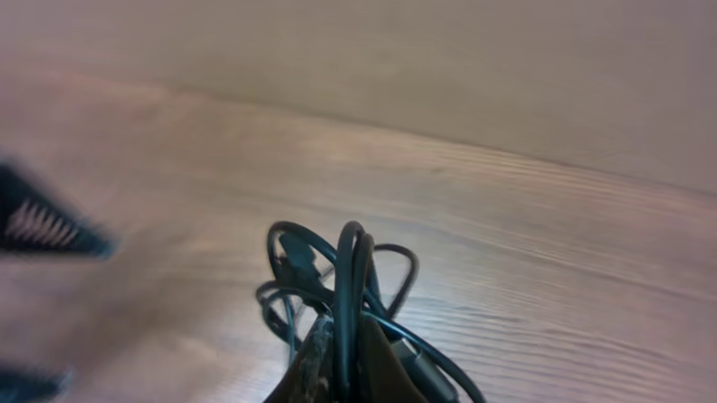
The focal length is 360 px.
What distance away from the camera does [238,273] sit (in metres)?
0.47

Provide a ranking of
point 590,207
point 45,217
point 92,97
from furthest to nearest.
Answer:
1. point 92,97
2. point 590,207
3. point 45,217

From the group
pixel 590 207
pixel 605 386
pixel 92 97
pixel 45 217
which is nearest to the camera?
pixel 45 217

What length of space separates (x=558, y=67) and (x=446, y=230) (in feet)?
0.80

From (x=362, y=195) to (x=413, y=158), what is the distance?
10.4cm

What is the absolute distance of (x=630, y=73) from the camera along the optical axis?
41.7cm

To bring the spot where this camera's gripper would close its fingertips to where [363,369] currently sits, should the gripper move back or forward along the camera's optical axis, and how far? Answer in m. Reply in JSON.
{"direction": "back", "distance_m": 0.029}

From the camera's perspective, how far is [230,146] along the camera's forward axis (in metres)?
0.57

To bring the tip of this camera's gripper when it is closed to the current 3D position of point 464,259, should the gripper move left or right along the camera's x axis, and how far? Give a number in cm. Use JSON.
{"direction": "right", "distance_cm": 14.6}

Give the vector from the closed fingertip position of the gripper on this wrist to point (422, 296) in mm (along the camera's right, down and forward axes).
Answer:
(86, 88, 368)

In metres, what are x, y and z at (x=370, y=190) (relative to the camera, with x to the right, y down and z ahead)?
(0.022, -0.013, 0.536)

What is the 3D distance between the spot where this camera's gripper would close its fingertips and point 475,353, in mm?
394

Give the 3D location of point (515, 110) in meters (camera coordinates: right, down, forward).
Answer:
(0.222, -0.124, 0.501)

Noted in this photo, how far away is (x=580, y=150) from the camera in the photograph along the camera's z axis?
53.3 centimetres

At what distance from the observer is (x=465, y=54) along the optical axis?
44.8 cm

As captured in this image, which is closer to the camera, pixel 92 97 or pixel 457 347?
pixel 457 347

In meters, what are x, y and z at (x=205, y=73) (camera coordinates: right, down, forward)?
(-0.243, -0.206, 0.588)

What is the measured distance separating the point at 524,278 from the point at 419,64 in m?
0.31

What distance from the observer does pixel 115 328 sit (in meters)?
0.44

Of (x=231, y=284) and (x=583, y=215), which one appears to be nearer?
(x=231, y=284)

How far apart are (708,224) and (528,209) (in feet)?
0.83

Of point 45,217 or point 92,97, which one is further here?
point 92,97

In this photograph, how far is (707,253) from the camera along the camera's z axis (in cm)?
49.2

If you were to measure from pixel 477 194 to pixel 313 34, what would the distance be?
12.64 inches

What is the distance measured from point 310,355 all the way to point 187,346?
0.44m

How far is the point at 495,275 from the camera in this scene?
0.48m

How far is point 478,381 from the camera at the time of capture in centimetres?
41.6
